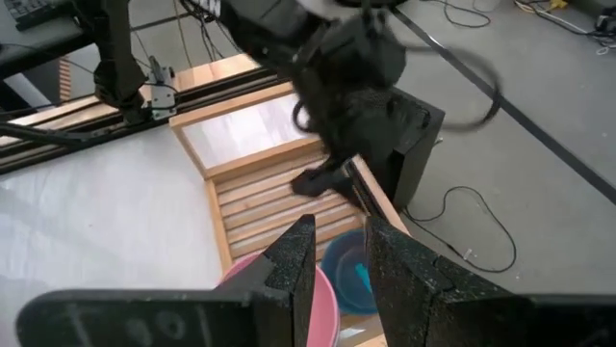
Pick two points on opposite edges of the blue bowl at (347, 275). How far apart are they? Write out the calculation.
True size ≈ 11.5 cm
Edges: (339, 234), (353, 314)
Size in the image = √((353 - 339)² + (314 - 234)²) = 81 px
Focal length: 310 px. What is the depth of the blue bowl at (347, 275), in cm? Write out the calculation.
Depth = focal length × true size / size in the image = 310 × 11.5 / 81 = 44.0 cm
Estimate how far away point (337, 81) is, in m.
0.346
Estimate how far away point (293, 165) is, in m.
0.623
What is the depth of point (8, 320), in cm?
49.4
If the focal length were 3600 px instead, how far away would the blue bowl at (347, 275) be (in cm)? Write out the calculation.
Depth = focal length × true size / size in the image = 3600 × 11.5 / 81 = 511.1 cm
